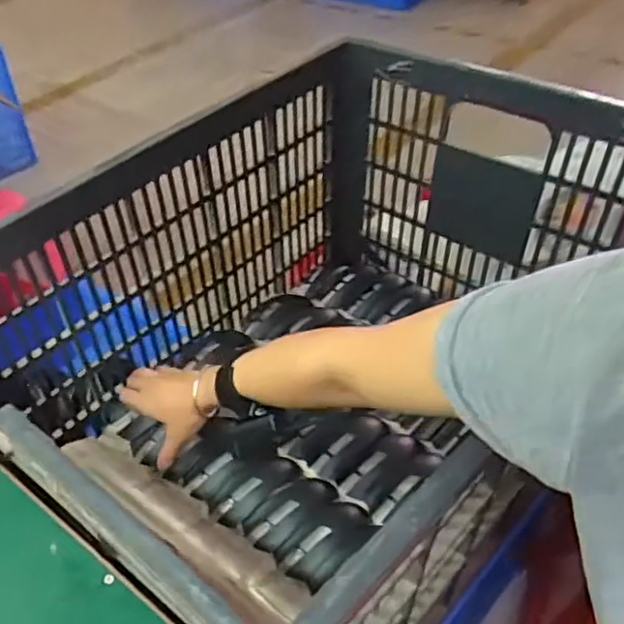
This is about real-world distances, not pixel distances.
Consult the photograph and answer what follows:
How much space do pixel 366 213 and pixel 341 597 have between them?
758mm

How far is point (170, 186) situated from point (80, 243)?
0.414 ft

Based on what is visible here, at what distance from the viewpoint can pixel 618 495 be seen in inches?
11.20

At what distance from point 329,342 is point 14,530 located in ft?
0.87

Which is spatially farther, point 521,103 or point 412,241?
point 412,241

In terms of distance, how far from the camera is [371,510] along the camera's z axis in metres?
0.71

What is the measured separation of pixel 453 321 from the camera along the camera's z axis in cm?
36.2

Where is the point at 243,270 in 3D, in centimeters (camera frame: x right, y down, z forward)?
(-9.8, -5.7, 90.3)

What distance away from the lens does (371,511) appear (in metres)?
0.71

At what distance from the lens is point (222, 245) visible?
2.791 feet

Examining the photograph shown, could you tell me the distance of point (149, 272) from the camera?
75.6 cm

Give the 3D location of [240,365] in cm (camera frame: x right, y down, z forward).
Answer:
(-6.7, 4.9, 58.7)

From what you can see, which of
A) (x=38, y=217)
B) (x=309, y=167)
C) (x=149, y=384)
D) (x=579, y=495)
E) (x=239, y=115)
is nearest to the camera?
(x=579, y=495)

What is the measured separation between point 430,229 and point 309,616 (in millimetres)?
684

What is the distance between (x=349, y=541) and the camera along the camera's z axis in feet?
2.16

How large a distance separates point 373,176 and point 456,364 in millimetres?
661

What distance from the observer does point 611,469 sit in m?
0.27

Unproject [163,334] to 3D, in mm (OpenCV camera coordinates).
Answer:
(-192, 28, 815)

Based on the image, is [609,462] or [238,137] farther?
[238,137]

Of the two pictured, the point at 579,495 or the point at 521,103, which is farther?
the point at 521,103

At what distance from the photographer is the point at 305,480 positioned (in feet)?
2.39

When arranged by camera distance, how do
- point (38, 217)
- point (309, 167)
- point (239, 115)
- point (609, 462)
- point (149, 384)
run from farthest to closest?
point (309, 167), point (239, 115), point (149, 384), point (38, 217), point (609, 462)

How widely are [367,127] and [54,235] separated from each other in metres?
0.49
